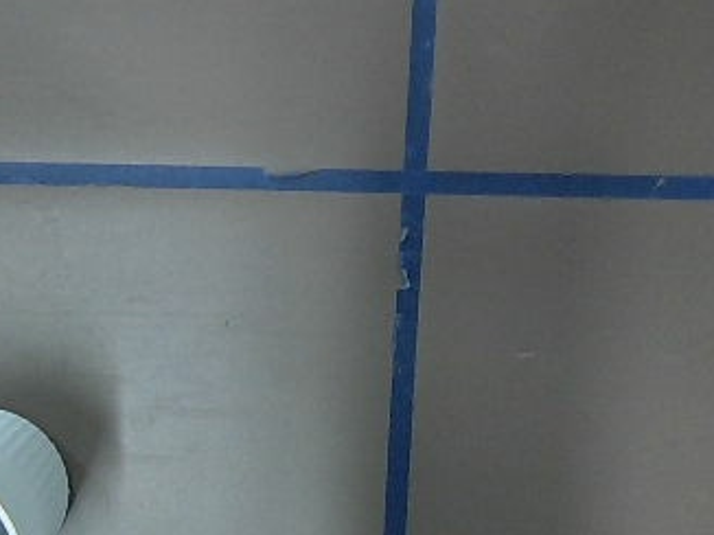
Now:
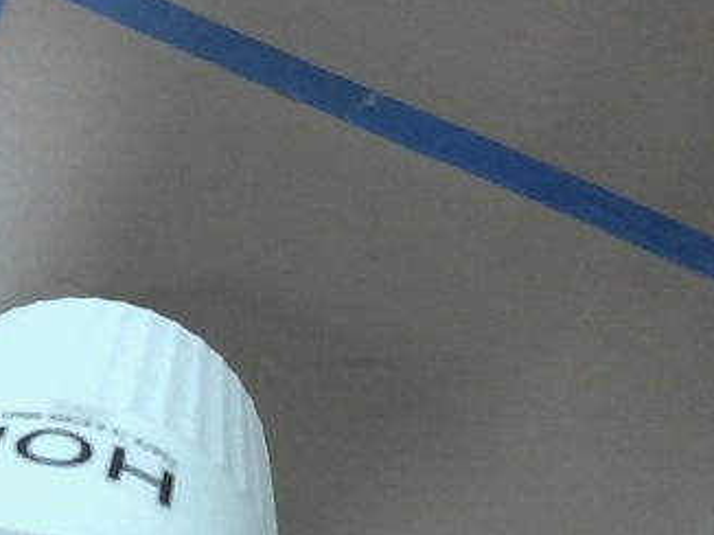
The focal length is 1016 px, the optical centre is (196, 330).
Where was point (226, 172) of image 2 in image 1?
[587, 252]
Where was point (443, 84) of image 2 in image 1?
[698, 153]
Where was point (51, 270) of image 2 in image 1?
[503, 347]
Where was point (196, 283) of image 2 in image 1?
[592, 322]
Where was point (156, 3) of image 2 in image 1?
[513, 175]
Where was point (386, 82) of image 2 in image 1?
[664, 165]
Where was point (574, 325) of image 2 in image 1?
out of view
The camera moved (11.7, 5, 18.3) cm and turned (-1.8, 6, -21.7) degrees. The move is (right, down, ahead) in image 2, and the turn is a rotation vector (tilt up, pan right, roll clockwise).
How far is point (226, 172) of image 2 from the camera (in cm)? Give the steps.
In image 1: (587, 252)
Lens distortion: small
Corrected for the turn = (587, 252) rotated by (1.8, -6, 21.7) degrees = (479, 350)
Disparity in x = 479 − 226 = 253 px
Pixels from centre = 479 − 196 = 283 px
Depth = (focal length × move right − pixels from centre × move ahead) ÷ disparity = (1016 × 11.7 − 283 × 18.3) ÷ 253 = (11887.2 − 5178.9) ÷ 253 = 6708.3 ÷ 253 = 26.5 cm
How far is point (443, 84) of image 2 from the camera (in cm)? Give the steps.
In image 1: (698, 153)
Lens distortion: small
Corrected for the turn = (698, 153) rotated by (1.8, -6, 21.7) degrees = (609, 300)
Disparity in y = 300 − 84 = 216 px
Pixels from centre = 300 − 330 = -30 px
Depth = (focal length × move down − pixels from centre × move ahead) ÷ disparity = (1016 × 5 − (-30) × 18.3) ÷ 216 = (5080 − (-549)) ÷ 216 = 5629 ÷ 216 = 26.1 cm
